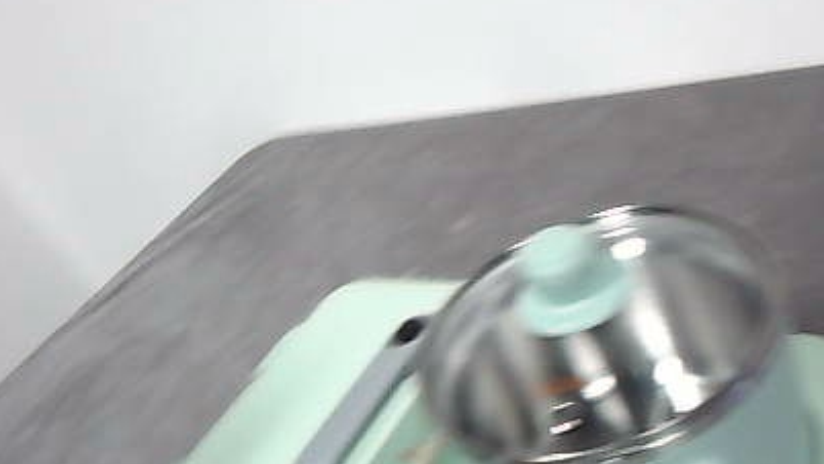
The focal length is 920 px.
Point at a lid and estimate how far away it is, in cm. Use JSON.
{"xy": [620, 327], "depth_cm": 37.8}
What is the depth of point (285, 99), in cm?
110.5
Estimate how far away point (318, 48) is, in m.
1.021
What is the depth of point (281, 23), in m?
1.021
